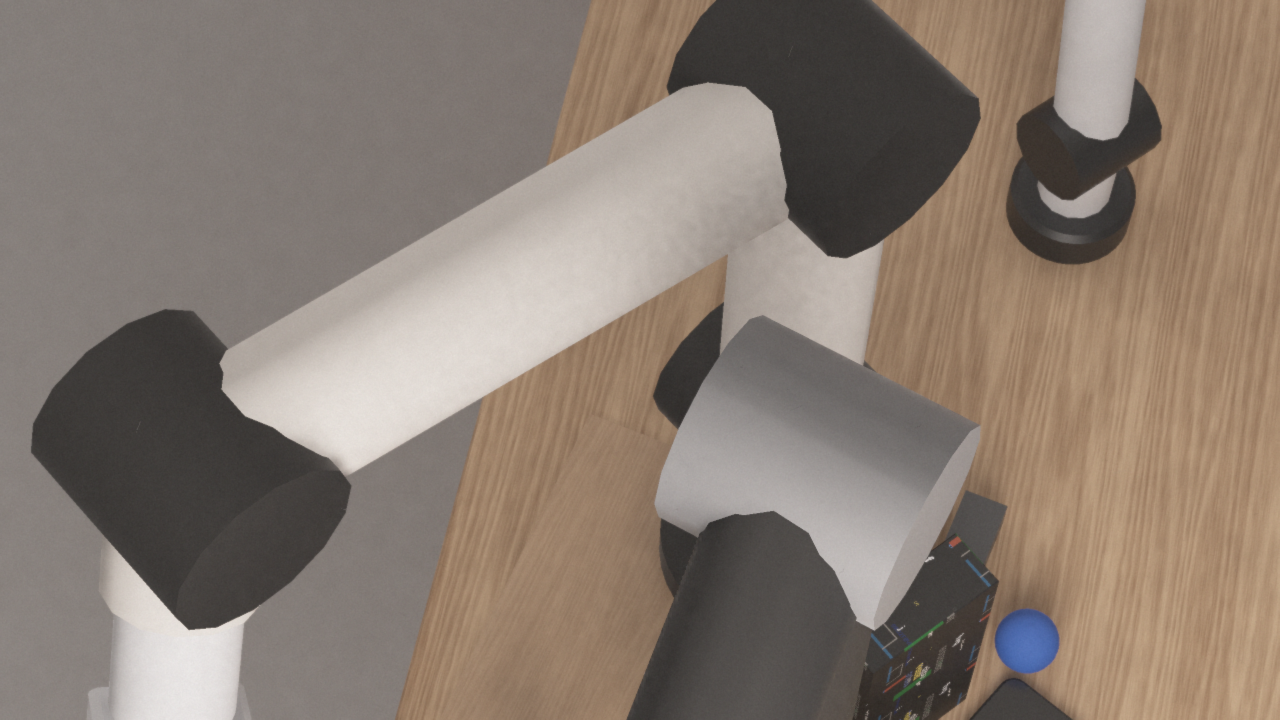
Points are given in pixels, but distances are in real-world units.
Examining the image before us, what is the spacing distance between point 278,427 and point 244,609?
0.335 feet

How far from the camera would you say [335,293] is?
1.505m

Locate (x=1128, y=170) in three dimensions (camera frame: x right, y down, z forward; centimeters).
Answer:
(32.4, -12.6, 210.6)

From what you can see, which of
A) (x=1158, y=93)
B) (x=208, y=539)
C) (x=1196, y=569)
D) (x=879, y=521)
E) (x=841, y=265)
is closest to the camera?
(x=879, y=521)

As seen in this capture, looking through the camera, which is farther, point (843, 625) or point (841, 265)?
point (841, 265)

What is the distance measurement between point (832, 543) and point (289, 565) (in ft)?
1.049

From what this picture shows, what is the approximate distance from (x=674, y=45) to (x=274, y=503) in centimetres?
80.3

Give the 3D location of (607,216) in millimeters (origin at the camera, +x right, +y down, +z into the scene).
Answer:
(-15, -68, 1493)

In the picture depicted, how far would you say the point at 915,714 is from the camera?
1.902m

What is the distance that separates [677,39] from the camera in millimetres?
2188

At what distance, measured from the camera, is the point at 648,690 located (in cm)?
132.8

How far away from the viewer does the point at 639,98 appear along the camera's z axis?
85.20 inches

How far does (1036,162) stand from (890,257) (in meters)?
0.125

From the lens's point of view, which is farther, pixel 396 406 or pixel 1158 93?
pixel 1158 93

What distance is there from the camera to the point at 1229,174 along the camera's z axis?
2144mm

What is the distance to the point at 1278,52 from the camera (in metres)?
2.192

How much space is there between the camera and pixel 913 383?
2063 millimetres

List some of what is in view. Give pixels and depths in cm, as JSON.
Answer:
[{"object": "ball", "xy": [1027, 641], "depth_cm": 193.6}]
